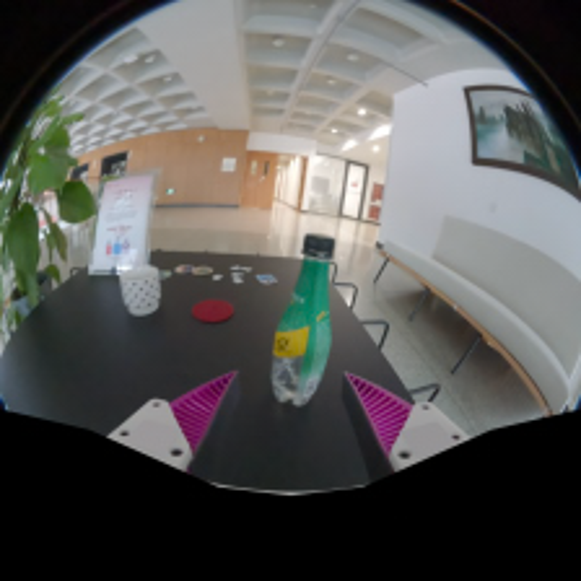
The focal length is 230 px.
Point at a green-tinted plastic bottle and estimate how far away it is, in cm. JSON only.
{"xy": [302, 348], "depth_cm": 23.3}
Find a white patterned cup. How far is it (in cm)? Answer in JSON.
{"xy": [141, 286], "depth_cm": 36.6}
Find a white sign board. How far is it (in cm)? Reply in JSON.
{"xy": [123, 239], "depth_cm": 53.1}
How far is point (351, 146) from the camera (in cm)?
556.5
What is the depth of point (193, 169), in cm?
573.6
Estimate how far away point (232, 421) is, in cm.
23.2
